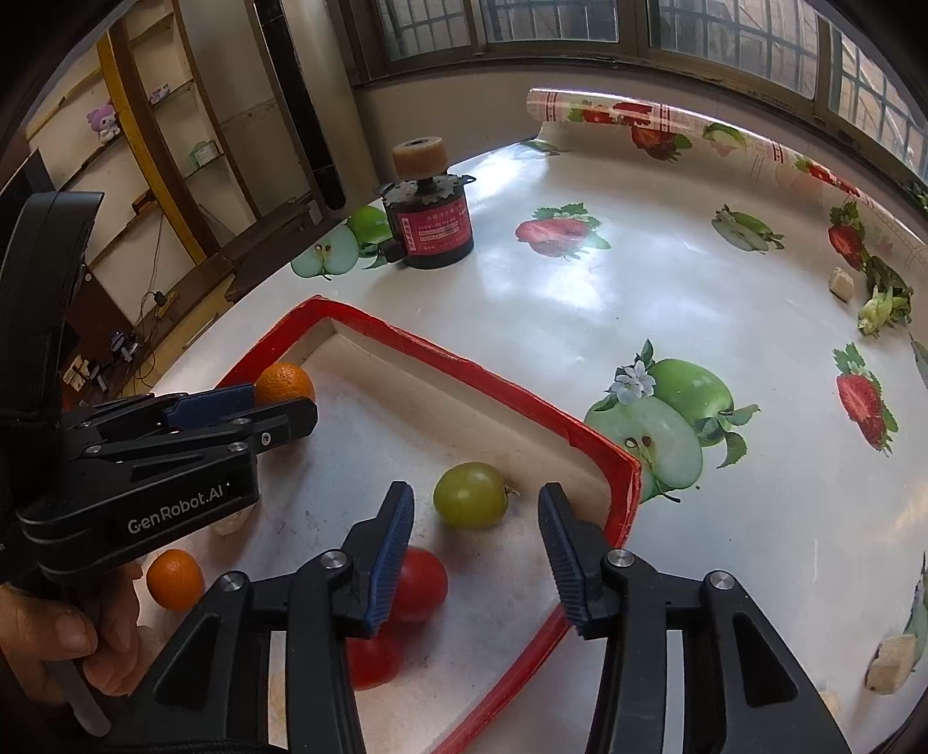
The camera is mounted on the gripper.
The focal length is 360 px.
Would cropping away the right half of this picture keep the orange at <285, 383> in view?
yes
If I tell someone standing where the camera is to look right of the orange at <285, 383> to find the green round fruit at <471, 495>, is that correct advice?
yes
